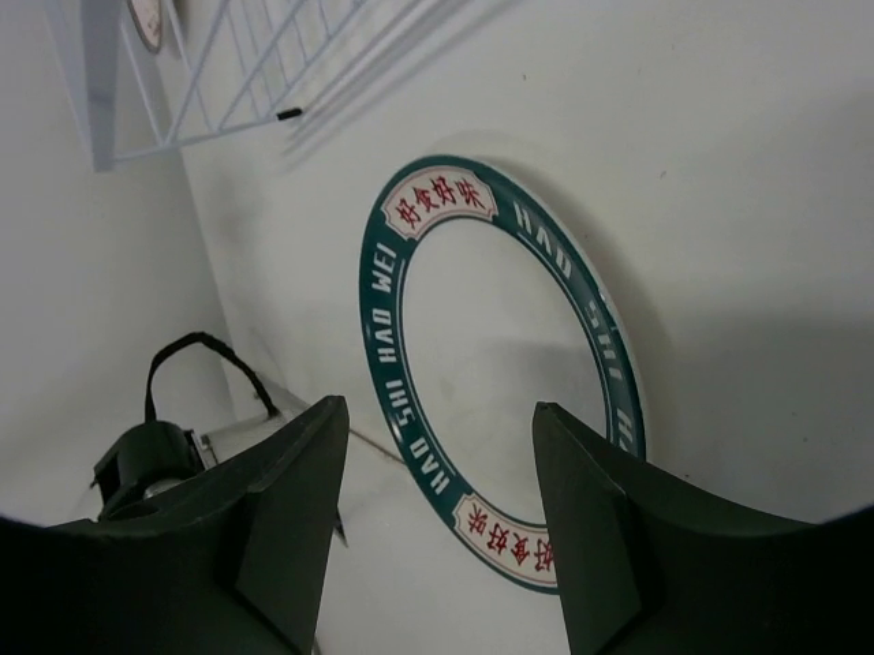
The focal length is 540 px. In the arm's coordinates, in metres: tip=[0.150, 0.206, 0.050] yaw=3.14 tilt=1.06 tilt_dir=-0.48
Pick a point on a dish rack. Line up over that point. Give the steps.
Dish rack: pixel (295, 53)
Where the gripper would land: (587, 358)
Gap right in the picture ≈ -0.236 m
Gap up in the picture ≈ 0.100 m
Picture right, in the arm's axes = (cos(yaw), sin(yaw)) = (cos(3.14), sin(3.14)) = (-1.000, 0.002)
Picture up, in the arm's axes = (-sin(yaw), cos(yaw)) = (-0.002, -1.000)
Move = gap right · picture right + gap up · picture up = -0.236 · (-1.000, 0.002) + 0.100 · (-0.002, -1.000) = (0.236, -0.100) m
New position = tip + move = (0.150, 0.206) + (0.236, -0.100) = (0.386, 0.106) m
Distance to move = √(0.236² + (-0.100)²) = 0.256 m
Lined up before moving (within 0.02 m)? 0.256 ≥ 0.02, so no
